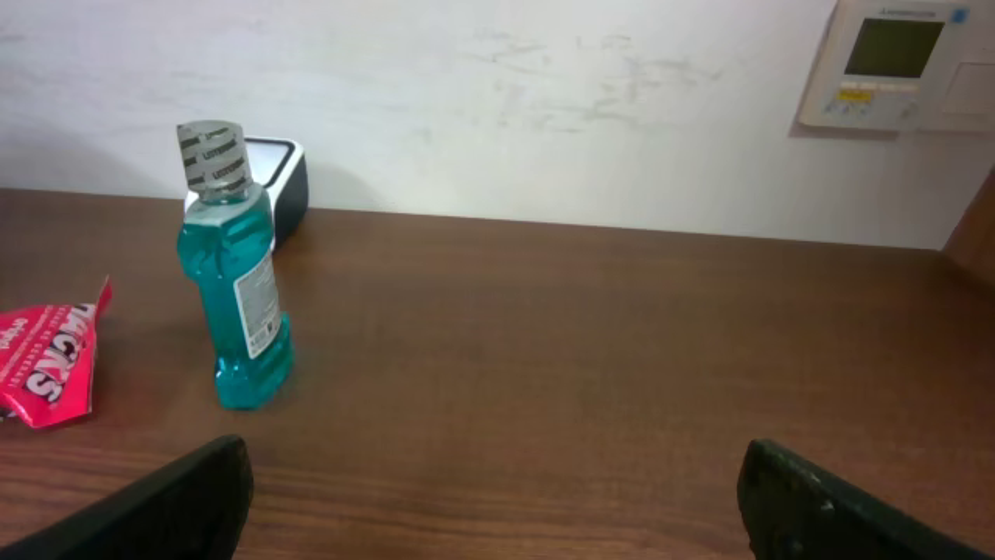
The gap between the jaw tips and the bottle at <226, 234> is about 236 mm.
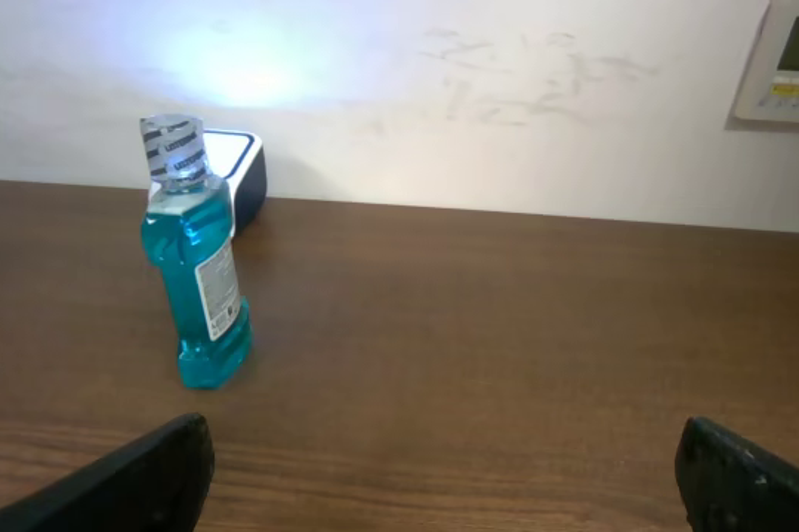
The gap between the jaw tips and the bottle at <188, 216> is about 236 mm.
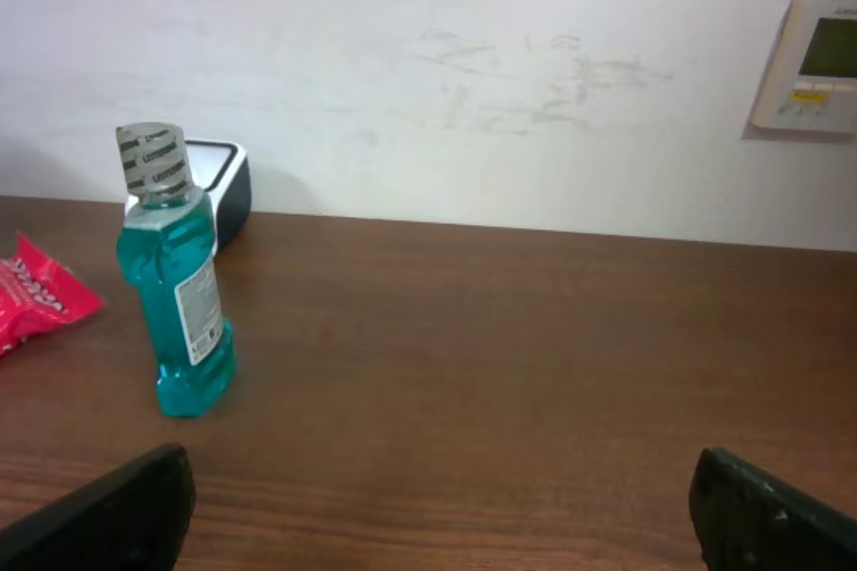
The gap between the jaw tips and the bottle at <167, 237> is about 236 mm.
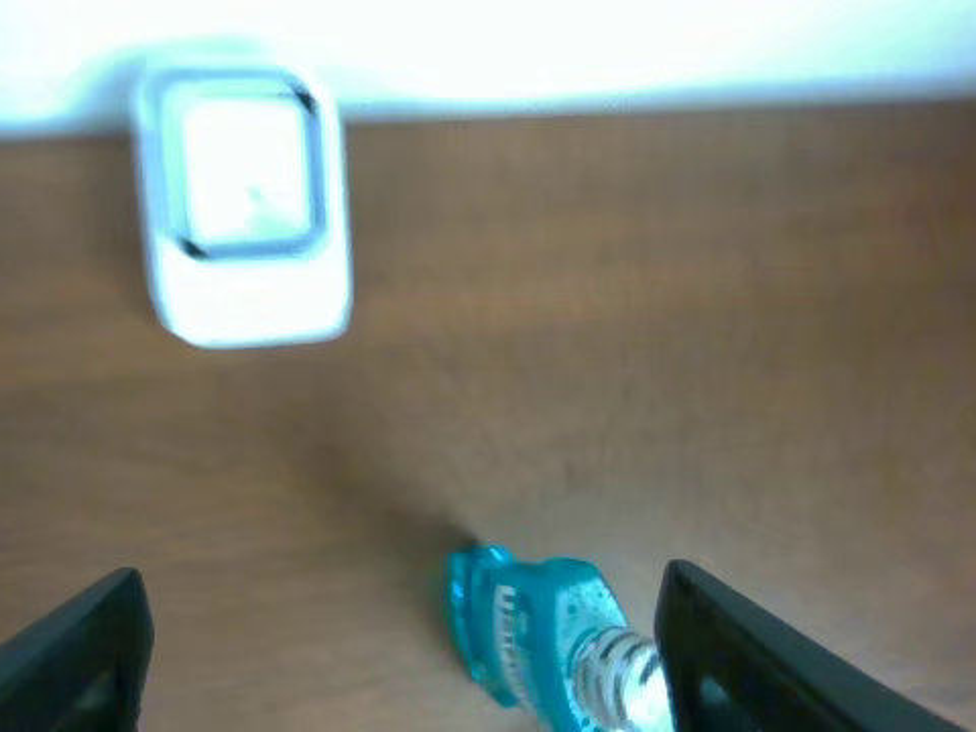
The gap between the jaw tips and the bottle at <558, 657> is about 171 mm.
